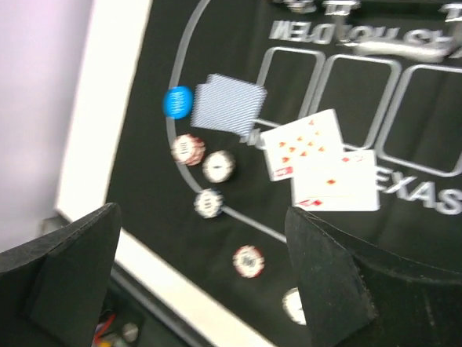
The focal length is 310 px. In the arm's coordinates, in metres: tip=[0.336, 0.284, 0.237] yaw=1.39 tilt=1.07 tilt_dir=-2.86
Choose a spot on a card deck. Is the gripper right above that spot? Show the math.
Card deck: pixel (340, 184)
Spot straight below the gripper: (341, 196)
Offset right in the picture: about 0.000 m
Offset up in the picture: about 0.013 m
Picture right, in the arm's axes = (cos(yaw), sin(yaw)) = (cos(1.39), sin(1.39)) = (0.180, 0.984)
Picture up, in the arm's axes = (-sin(yaw), cos(yaw)) = (-0.984, 0.180)
Move = offset right * picture right + offset up * picture up = 0.000 * (0.180, 0.984) + 0.013 * (-0.984, 0.180) = (-0.013, 0.002) m
Goal = tip + move = (0.336, 0.284) + (-0.013, 0.002) = (0.323, 0.286) m
Distance to move = sqrt((-0.013)^2 + 0.002^2) = 0.013 m
Lined up (within 0.02 m)? 0.013 < 0.02, so yes
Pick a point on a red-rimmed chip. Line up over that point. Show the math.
Red-rimmed chip: pixel (248, 259)
Spot straight below the gripper: (341, 196)
Offset right in the picture: about -0.116 m
Offset up in the picture: about -0.084 m
Picture right, in the arm's axes = (cos(yaw), sin(yaw)) = (cos(1.39), sin(1.39)) = (0.180, 0.984)
Picture up, in the arm's axes = (-sin(yaw), cos(yaw)) = (-0.984, 0.180)
Move = offset right * picture right + offset up * picture up = -0.116 * (0.180, 0.984) + (-0.084) * (-0.984, 0.180) = (0.062, -0.129) m
Goal = tip + move = (0.336, 0.284) + (0.062, -0.129) = (0.398, 0.155) m
Distance to move = sqrt(0.062^2 + (-0.129)^2) = 0.143 m
Already lined up (within 0.02 m)? 0.143 >= 0.02, so no
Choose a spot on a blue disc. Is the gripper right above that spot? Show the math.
Blue disc: pixel (178, 99)
Spot straight below the gripper: (341, 196)
Offset right in the picture: about -0.233 m
Offset up in the picture: about 0.141 m
Picture right, in the arm's axes = (cos(yaw), sin(yaw)) = (cos(1.39), sin(1.39)) = (0.180, 0.984)
Picture up, in the arm's axes = (-sin(yaw), cos(yaw)) = (-0.984, 0.180)
Move = offset right * picture right + offset up * picture up = -0.233 * (0.180, 0.984) + 0.141 * (-0.984, 0.180) = (-0.181, -0.204) m
Goal = tip + move = (0.336, 0.284) + (-0.181, -0.204) = (0.155, 0.080) m
Distance to move = sqrt((-0.181)^2 + (-0.204)^2) = 0.273 m
Lined up (within 0.02 m)? 0.273 >= 0.02, so no
